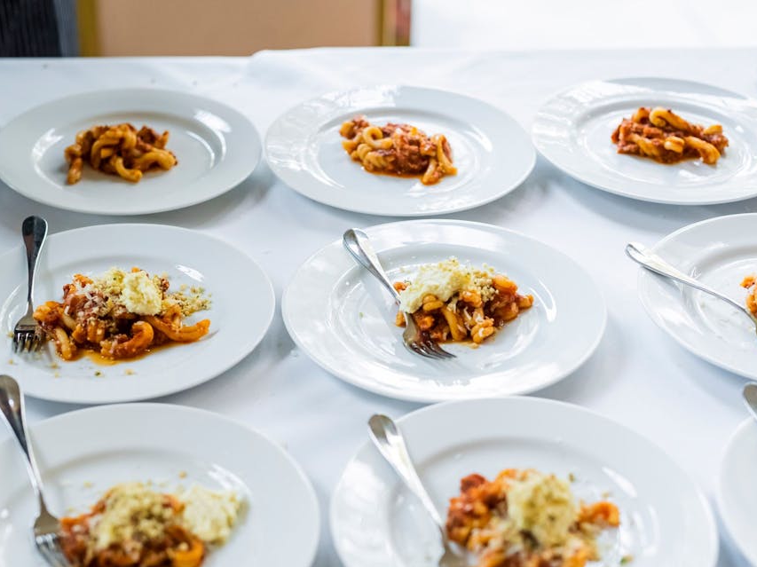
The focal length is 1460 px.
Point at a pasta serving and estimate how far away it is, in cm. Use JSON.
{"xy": [149, 531], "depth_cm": 90.0}
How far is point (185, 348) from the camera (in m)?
1.095
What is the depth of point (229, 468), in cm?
97.0
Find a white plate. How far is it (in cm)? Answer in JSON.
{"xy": [78, 477], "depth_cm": 97.3}
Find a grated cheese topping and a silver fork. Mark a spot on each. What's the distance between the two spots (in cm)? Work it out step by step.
Grated cheese topping: at (160, 514), depth: about 91.5 cm
Silver fork: at (696, 284), depth: about 113.4 cm
Offset in the image plane: about 42.1 cm
Depth offset = 113.4 - 91.5 = 21.9 cm
Distance = sqrt(offset in the image plane^2 + depth offset^2) = sqrt(42.1^2 + 21.9^2) = 47.5 cm
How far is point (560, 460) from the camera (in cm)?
98.0
